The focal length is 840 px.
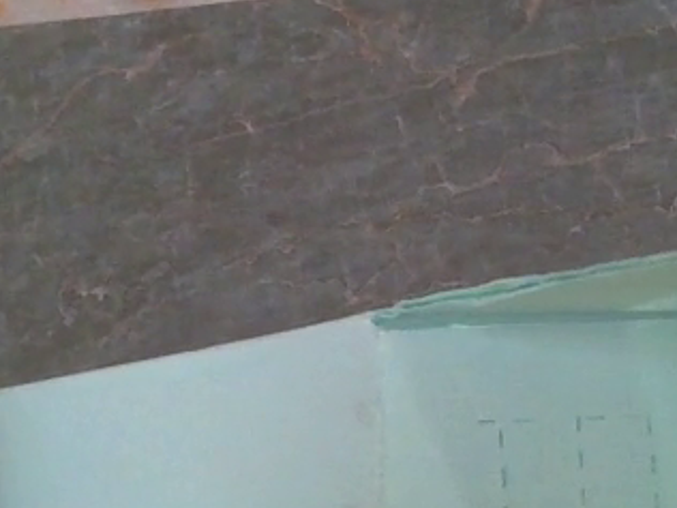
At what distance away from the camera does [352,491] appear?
0.10 metres

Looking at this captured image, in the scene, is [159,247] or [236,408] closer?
[236,408]

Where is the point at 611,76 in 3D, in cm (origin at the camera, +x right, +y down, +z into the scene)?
(14.8, -9.6, 44.9)

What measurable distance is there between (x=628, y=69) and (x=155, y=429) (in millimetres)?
382

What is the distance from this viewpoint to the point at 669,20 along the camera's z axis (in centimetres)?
44.9

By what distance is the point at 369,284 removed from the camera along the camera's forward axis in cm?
45.2

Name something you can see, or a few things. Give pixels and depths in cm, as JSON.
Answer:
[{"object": "paper box", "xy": [540, 444], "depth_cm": 10.2}]

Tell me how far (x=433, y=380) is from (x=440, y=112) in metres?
0.39

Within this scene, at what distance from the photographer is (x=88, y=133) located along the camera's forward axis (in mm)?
583

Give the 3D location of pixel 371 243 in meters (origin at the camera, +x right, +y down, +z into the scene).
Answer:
(0.019, -0.006, 0.462)

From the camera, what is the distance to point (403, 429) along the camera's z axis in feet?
0.34

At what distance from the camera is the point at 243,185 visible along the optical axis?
51.3 cm

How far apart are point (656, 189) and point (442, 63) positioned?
150mm

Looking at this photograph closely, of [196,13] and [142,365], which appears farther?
[196,13]

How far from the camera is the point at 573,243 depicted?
1.368 feet

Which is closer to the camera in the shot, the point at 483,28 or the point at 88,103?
the point at 483,28

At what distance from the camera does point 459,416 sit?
10.4cm

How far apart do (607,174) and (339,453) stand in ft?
1.15
